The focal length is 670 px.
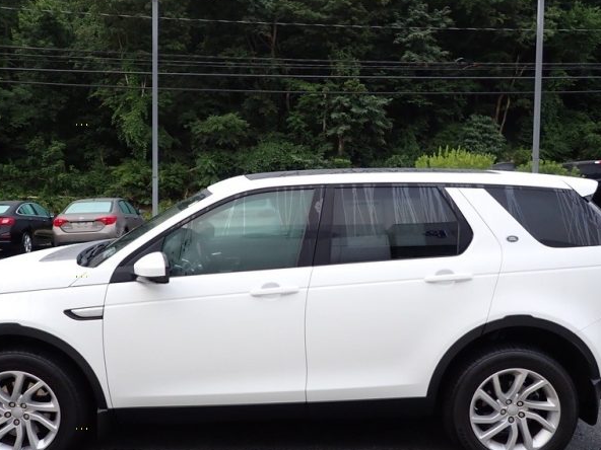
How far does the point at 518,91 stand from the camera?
41.1 meters

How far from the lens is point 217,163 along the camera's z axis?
36.7 meters

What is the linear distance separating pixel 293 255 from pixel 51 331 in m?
1.46

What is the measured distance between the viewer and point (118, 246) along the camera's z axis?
13.9 ft

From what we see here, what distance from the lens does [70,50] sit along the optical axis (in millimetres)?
37536

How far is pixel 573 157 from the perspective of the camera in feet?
134

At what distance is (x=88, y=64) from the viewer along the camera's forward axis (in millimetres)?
39024

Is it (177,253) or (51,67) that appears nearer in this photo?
(177,253)

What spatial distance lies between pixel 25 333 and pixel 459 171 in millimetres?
2920

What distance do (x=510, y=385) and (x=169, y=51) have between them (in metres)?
36.6

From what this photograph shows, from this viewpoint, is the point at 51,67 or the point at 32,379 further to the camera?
the point at 51,67

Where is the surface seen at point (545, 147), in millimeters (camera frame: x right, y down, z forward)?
(14633, -4643, 40366)

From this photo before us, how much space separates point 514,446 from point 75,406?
8.39 feet

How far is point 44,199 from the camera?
35.5m

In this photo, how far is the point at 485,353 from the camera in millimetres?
3955

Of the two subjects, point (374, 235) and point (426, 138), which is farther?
point (426, 138)

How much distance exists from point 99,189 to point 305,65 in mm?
13744

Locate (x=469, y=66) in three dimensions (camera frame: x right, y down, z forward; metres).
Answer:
(9.94, -9.35, 39.62)

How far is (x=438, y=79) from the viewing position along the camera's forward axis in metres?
39.6

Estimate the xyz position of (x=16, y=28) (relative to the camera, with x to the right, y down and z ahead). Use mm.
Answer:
(-18696, -12946, 43389)

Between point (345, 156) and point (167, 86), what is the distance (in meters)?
11.1
